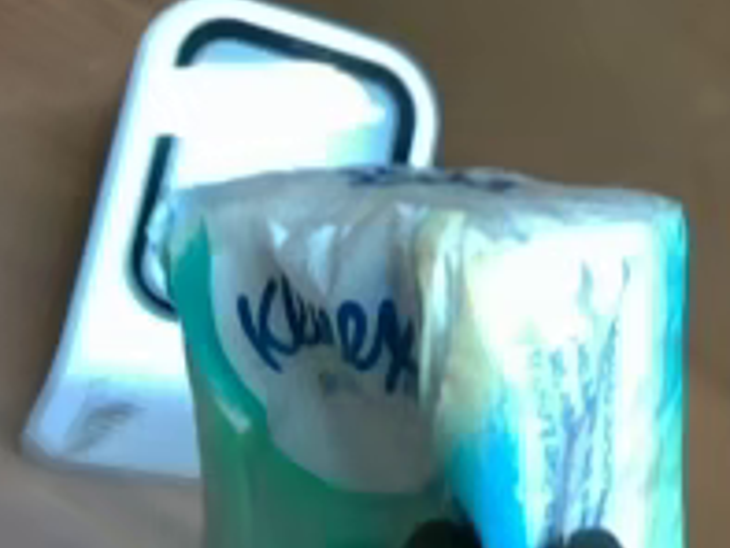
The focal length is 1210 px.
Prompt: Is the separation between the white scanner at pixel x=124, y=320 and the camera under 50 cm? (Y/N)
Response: Y.

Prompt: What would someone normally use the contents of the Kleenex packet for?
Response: Wiping or blowing the nose

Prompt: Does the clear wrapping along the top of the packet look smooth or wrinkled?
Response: It looks wrinkled.

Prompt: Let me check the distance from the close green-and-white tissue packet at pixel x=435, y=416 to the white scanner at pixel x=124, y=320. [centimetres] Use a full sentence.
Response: A straight line from the close green-and-white tissue packet at pixel x=435, y=416 to the white scanner at pixel x=124, y=320 would be 23.3 cm long.

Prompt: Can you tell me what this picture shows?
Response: A blurry close-up shows a green and white Kleenex packet in front of a white device with a black-edged window, on a brown surface.

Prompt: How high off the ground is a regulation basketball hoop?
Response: 10 feet (about 3.05 metres)

